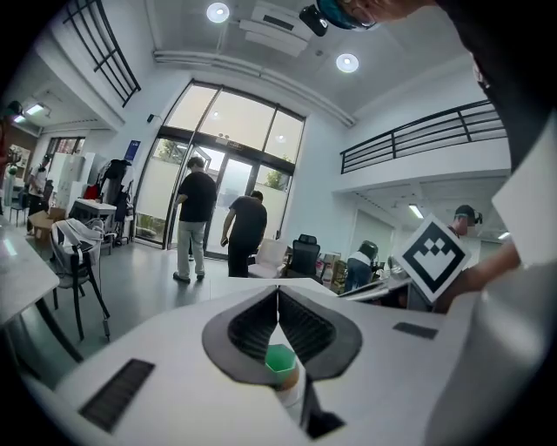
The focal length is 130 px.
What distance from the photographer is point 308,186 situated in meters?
3.233

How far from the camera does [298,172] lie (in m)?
3.153

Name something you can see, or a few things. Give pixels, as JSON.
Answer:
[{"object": "green bowl", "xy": [280, 357]}]

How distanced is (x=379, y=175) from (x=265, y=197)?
8.588ft

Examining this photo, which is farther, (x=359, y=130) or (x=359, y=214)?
(x=359, y=214)

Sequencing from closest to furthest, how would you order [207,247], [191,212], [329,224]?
1. [191,212]
2. [207,247]
3. [329,224]

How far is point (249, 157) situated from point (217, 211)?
4.837ft

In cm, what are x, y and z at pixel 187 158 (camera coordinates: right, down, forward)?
(-200.1, -140.6, 245.1)

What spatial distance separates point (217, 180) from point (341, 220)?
350.6 centimetres

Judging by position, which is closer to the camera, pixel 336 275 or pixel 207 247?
pixel 207 247

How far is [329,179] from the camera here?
3.441 meters

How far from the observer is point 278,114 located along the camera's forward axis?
315.4cm

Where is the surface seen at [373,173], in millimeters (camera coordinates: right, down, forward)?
(2120, -1049, 2404)

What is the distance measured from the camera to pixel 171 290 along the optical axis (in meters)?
1.300

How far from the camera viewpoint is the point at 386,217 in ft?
14.852

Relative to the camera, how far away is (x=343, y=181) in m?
3.232

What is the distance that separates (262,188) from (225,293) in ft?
9.419

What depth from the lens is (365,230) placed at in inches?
161.53
